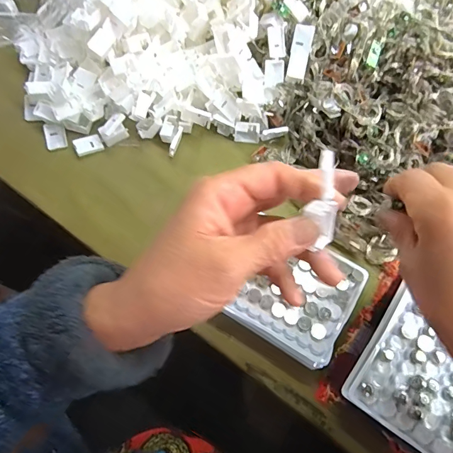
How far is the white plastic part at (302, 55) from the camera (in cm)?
39.4
